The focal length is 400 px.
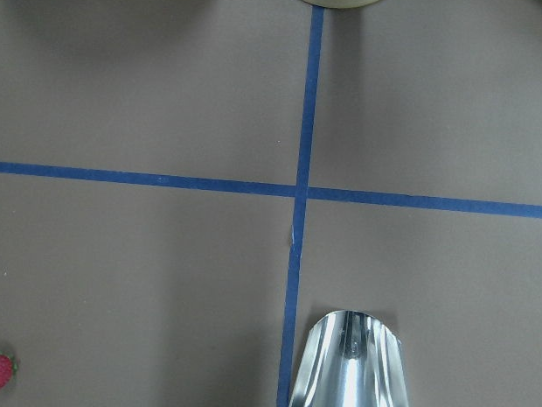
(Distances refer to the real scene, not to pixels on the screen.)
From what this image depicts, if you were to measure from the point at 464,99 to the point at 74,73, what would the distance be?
1.127ft

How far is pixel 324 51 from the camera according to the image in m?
0.349

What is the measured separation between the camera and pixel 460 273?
1.091ft

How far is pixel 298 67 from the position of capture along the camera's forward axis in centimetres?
35.0

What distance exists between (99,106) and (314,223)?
0.719ft

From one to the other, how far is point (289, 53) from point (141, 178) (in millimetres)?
170

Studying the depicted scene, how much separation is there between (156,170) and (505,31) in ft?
1.050

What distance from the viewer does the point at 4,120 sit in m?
0.373

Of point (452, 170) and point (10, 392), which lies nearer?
point (452, 170)

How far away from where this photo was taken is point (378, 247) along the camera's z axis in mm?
339

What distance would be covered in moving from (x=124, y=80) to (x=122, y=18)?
56mm

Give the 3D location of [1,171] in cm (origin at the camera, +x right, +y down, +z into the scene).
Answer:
(-24.7, -3.0, 37.2)

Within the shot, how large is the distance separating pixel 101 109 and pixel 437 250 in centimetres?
31.7

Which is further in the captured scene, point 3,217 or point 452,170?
point 3,217

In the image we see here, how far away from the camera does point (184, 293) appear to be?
1.158 ft

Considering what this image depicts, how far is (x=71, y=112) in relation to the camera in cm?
36.7

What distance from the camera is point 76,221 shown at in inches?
14.32

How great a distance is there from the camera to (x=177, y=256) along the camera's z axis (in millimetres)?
355

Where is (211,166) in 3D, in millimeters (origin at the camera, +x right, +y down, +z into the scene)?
(-52, -32, 354)

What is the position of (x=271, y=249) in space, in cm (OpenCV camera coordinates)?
(0.0, 3.9, 34.7)

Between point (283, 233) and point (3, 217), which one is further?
point (3, 217)
